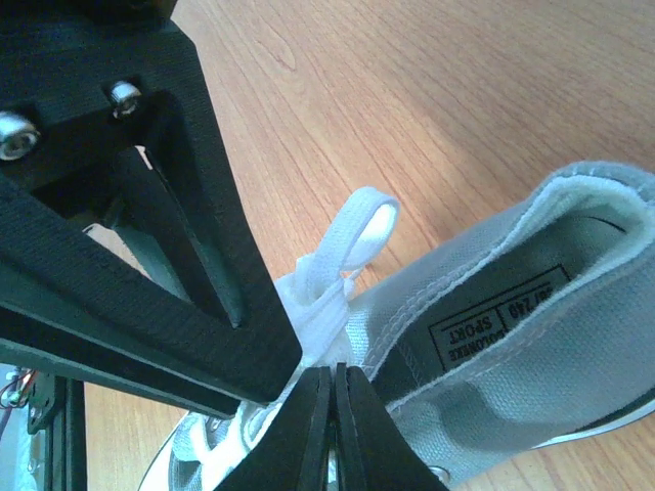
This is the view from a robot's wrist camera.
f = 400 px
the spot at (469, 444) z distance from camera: 3.7 inches
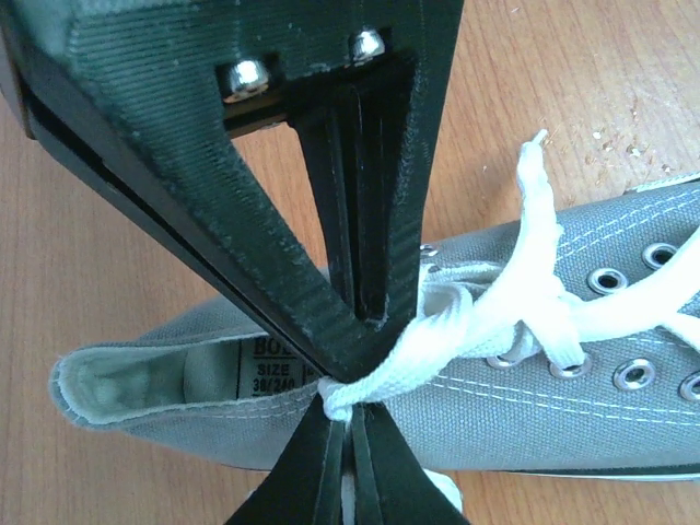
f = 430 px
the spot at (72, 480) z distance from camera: 7.0 inches
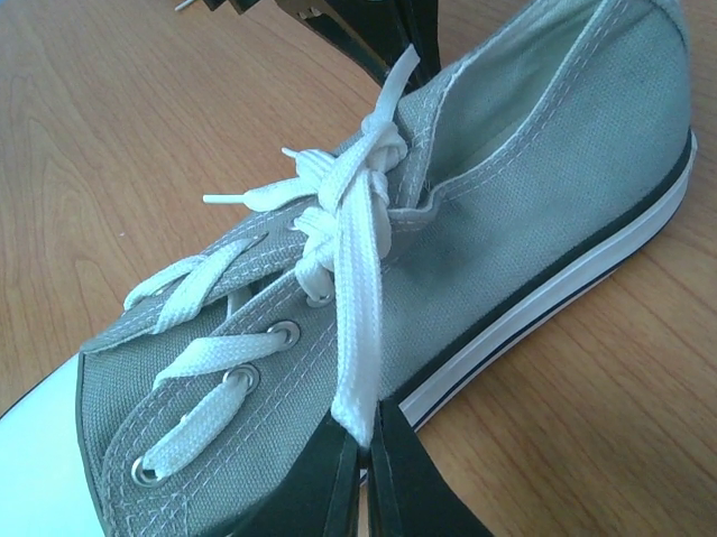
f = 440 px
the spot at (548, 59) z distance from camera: 4.5 inches
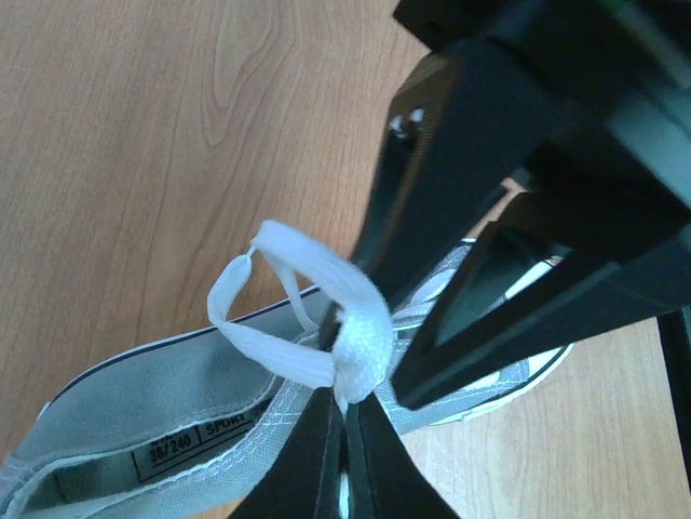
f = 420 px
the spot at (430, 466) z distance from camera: 8.3 inches
